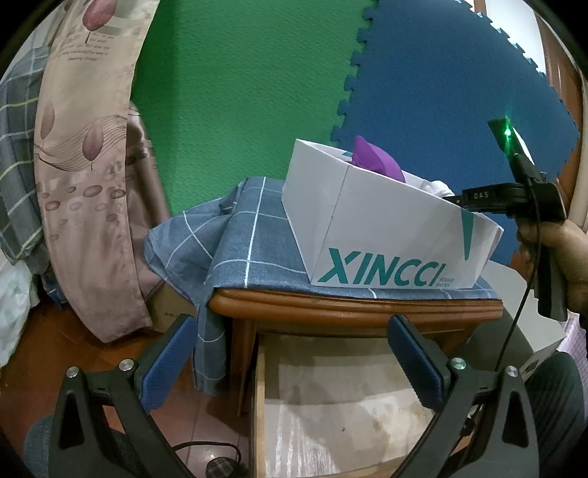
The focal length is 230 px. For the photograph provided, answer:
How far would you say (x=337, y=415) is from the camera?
0.291 metres

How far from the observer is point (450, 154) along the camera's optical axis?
50.6cm

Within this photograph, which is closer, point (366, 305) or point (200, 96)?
point (366, 305)

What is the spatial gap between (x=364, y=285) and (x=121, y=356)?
685 millimetres

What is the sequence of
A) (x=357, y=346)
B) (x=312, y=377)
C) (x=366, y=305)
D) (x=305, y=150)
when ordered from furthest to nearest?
(x=357, y=346) > (x=312, y=377) > (x=305, y=150) > (x=366, y=305)

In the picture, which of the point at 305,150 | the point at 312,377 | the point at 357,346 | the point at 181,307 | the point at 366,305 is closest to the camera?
the point at 366,305

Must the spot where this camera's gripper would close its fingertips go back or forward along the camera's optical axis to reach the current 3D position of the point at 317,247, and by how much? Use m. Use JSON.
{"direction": "forward", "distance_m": 0.070}

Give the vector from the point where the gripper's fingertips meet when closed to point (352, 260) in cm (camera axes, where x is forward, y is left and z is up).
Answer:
(7.1, -5.5, 2.5)

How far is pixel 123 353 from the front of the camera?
478mm

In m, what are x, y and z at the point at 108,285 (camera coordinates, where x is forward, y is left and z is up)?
(0.421, 0.458, -0.087)

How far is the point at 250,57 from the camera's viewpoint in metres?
0.417

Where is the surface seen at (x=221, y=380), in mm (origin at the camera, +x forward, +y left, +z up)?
(315, 117, -214)

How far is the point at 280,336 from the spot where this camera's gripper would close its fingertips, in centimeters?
30.9

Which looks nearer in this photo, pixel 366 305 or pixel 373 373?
pixel 366 305

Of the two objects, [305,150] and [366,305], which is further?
[305,150]

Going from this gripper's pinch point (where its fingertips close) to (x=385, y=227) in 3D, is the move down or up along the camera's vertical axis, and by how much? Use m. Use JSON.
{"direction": "up", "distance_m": 0.055}

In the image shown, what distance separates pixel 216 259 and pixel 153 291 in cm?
38.8

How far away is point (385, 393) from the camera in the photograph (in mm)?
335

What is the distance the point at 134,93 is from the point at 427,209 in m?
0.782

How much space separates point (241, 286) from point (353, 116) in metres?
0.524

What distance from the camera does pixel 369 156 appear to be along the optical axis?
0.262 metres

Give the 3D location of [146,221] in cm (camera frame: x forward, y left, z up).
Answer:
(55.5, 42.0, 8.2)

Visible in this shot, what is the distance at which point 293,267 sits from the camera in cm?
22.5

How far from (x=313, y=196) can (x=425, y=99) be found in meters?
0.527

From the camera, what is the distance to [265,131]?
528 millimetres

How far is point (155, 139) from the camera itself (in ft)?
1.694

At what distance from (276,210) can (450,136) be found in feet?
1.856
